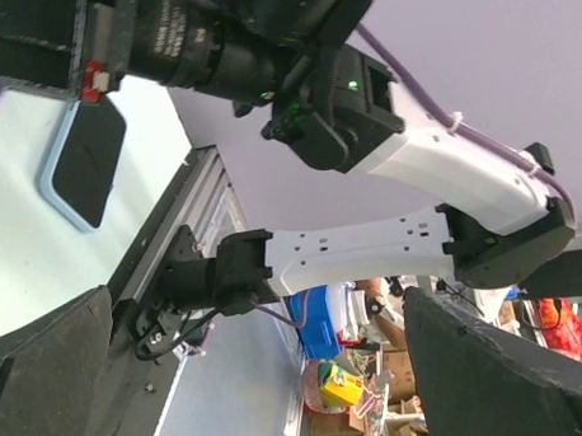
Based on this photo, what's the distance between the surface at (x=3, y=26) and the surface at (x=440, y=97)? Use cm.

About 65.0 cm

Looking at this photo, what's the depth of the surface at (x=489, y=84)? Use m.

About 0.754 m

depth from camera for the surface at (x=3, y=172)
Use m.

About 0.402 m

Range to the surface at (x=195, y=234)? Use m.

About 0.717 m

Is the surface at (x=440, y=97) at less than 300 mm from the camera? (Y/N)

N

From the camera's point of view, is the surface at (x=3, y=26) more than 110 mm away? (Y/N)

Y

